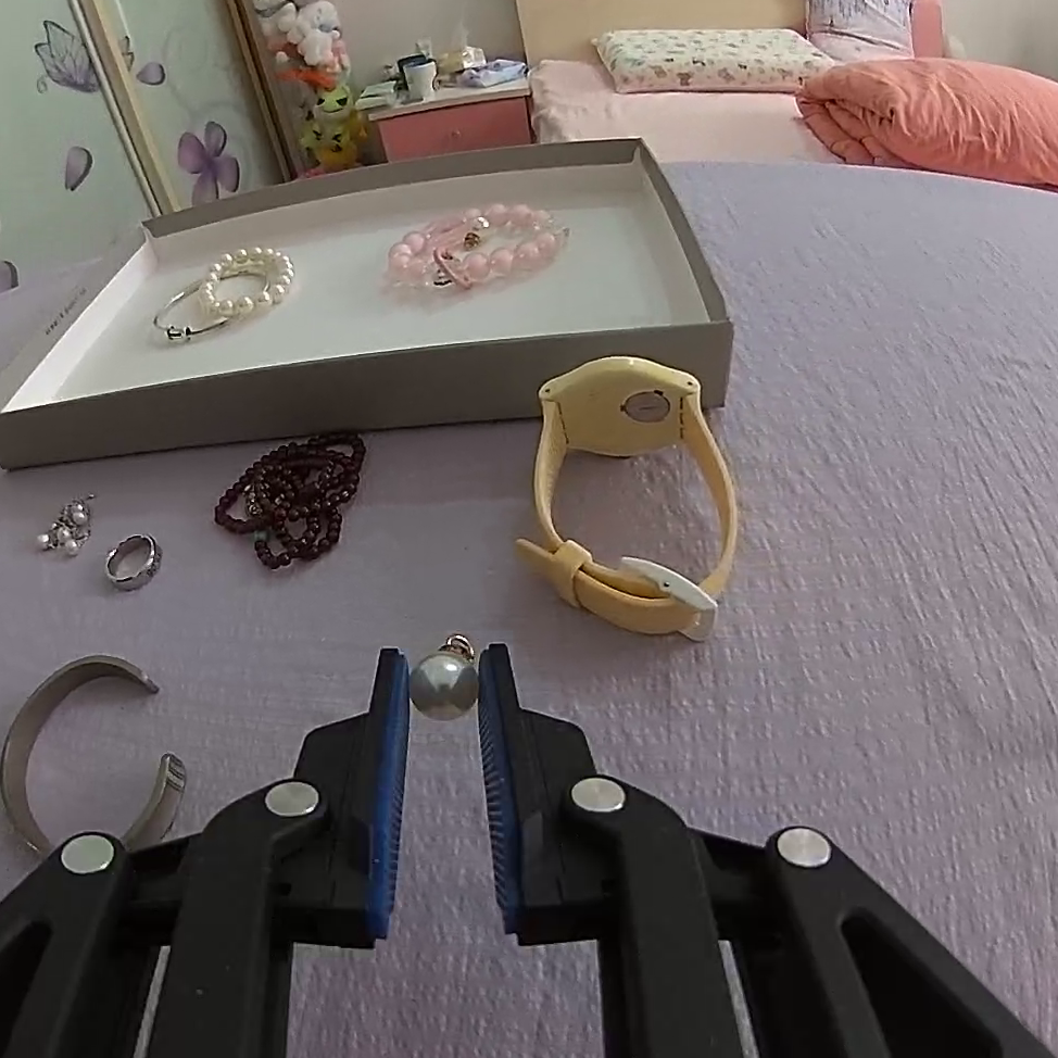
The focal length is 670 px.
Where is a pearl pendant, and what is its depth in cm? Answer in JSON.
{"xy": [443, 683], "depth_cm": 11.9}
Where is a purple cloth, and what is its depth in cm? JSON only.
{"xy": [990, 556], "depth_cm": 15.2}
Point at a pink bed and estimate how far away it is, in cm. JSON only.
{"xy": [827, 89], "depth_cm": 104.5}
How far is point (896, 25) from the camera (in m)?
1.330
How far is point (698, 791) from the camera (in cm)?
13.4
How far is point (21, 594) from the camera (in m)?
0.220
